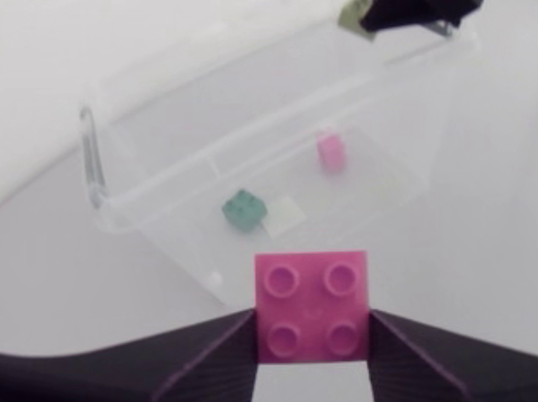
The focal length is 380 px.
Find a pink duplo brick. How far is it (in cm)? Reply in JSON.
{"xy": [312, 284], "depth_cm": 10.4}
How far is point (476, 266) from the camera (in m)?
0.313
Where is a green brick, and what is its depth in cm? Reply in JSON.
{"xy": [244, 210], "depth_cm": 36.8}
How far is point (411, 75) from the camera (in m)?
0.223
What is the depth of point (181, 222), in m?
0.228
